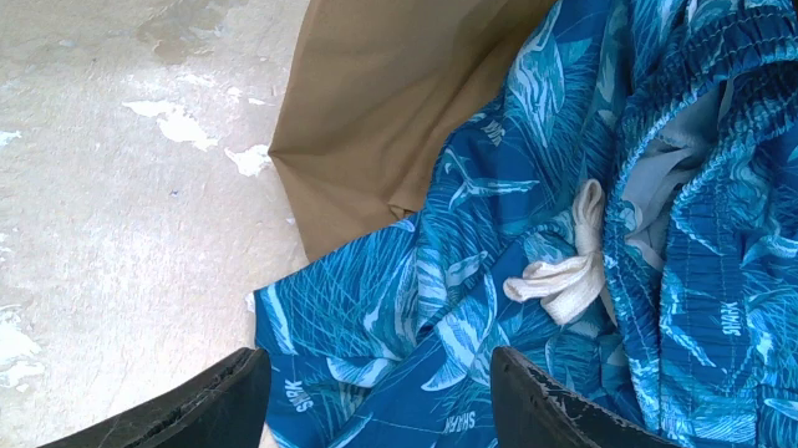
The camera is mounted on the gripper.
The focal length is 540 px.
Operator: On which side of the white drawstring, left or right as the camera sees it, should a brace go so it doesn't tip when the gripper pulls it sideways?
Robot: Left.
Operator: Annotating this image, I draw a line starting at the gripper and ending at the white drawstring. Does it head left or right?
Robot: Right.
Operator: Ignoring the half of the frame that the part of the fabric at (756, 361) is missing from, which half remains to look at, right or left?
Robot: Right.
